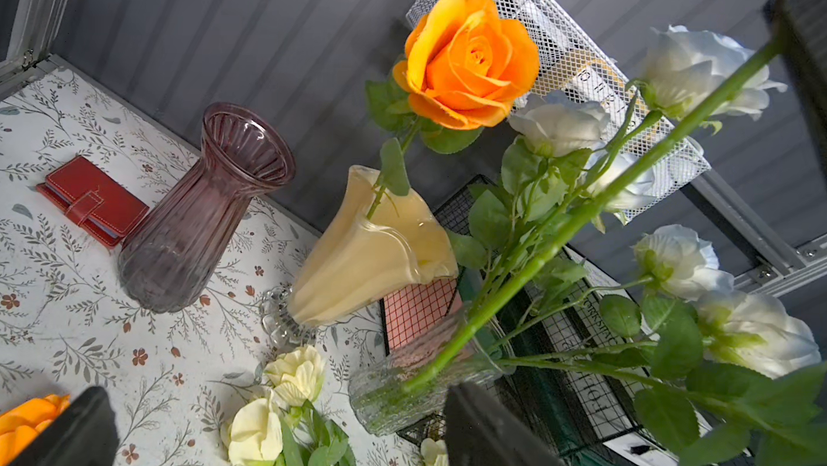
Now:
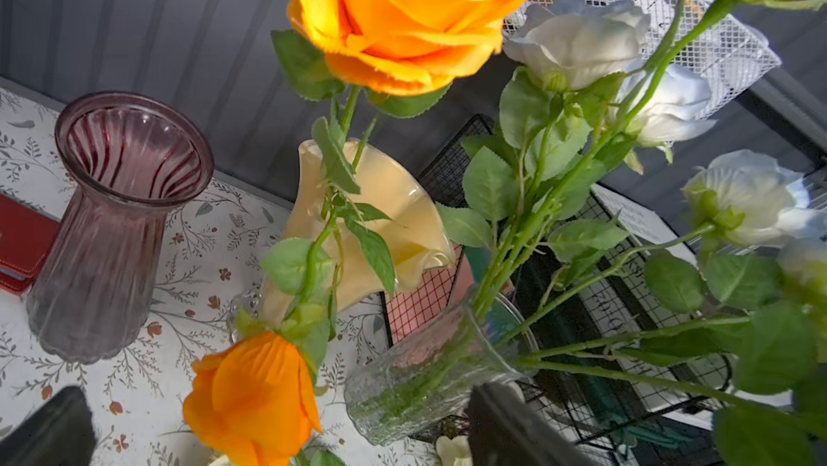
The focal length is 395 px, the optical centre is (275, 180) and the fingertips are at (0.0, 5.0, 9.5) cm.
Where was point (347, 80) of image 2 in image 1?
[419, 113]
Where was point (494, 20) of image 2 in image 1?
[509, 98]
